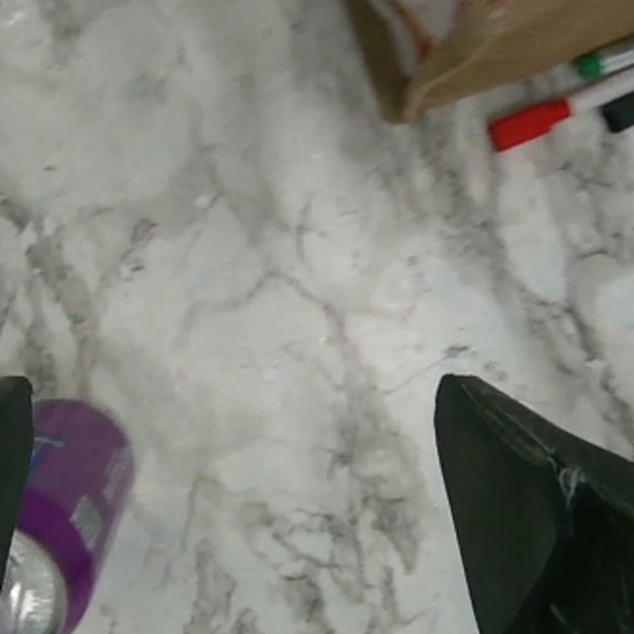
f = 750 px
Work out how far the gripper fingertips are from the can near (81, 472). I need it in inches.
5.8 inches
